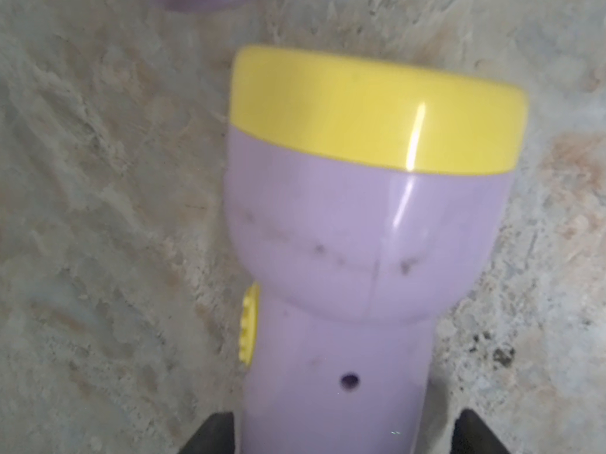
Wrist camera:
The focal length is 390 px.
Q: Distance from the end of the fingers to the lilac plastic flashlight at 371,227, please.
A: approx 6.3 centimeters
